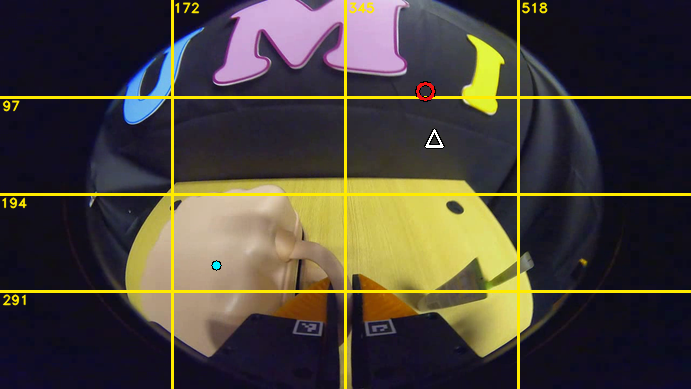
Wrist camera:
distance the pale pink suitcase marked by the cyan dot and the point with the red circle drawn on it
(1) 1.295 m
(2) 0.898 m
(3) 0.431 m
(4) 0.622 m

3

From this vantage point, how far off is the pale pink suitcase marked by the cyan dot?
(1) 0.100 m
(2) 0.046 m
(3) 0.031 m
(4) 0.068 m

1

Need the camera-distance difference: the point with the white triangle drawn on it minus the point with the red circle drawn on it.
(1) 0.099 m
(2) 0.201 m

1

